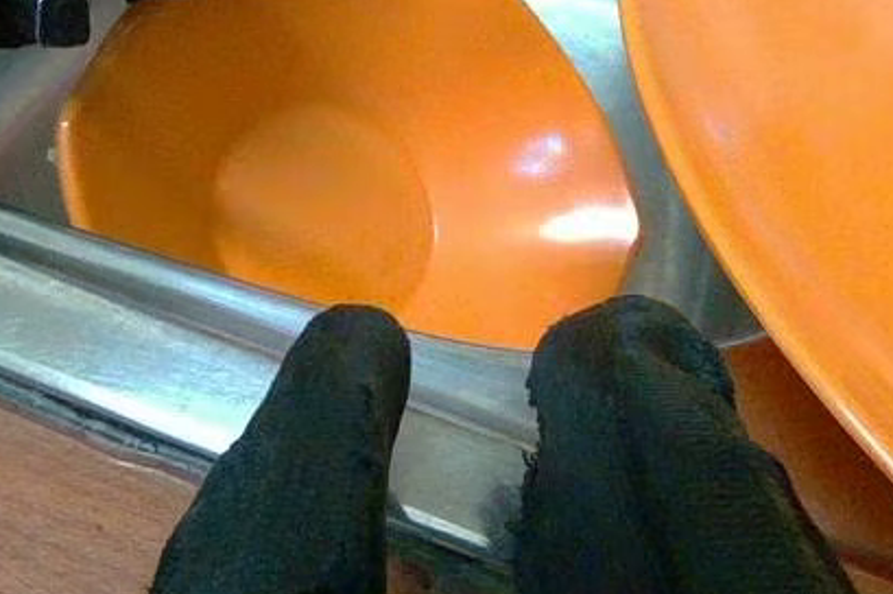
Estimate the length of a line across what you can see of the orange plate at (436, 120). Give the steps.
Actual size ≈ 18.1 cm
Edges: (121, 23), (626, 180)
Size in pixels = √((626 − 121)² + (180 − 23)²) = 529 px
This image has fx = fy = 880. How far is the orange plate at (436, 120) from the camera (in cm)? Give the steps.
Distance from the camera = focal length × actual size / size in pixels = 880 × 18.1 / 529 = 30.1 cm
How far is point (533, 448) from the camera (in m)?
0.12
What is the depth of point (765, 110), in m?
0.15
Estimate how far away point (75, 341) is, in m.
0.14
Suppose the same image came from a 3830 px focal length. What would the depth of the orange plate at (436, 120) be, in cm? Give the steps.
Distance from the camera = focal length × actual size / size in pixels = 3830 × 18.1 / 529 = 131.0 cm
